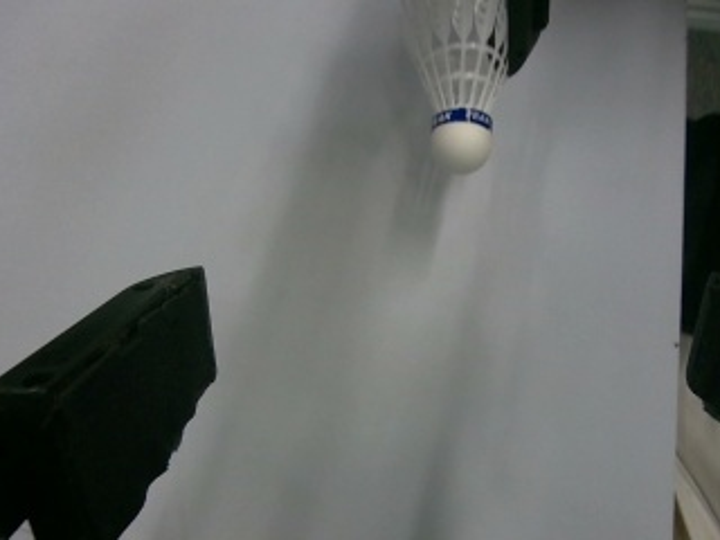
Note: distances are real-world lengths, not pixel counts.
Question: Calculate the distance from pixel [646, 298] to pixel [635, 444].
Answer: That's roughly 7.1 cm.

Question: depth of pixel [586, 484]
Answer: Roughly 20.2 cm from the viewpoint.

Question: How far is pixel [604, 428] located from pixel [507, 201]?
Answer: Around 12.4 cm, point to point.

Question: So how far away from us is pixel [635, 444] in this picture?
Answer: Close to 20.5 cm.

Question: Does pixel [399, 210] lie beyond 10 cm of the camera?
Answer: yep

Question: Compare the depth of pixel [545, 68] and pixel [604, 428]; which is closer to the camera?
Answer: Should be pixel [604, 428].

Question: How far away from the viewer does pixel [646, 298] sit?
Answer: About 22.9 cm.

